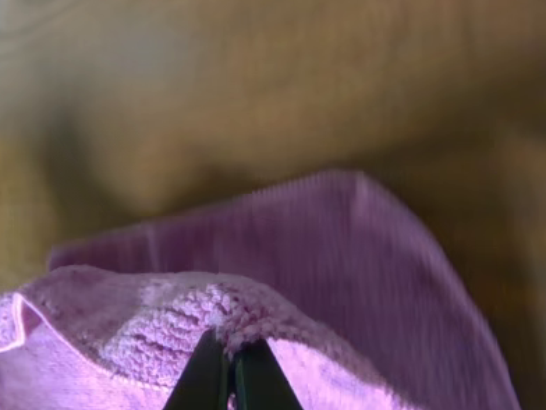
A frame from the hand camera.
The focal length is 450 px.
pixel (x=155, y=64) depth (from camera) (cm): 24.7
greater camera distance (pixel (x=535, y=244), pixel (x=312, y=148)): pixel (x=312, y=148)
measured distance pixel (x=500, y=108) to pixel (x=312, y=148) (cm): 6.9
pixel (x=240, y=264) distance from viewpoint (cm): 21.0
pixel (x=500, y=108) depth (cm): 14.8
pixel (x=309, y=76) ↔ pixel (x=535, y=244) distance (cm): 10.1
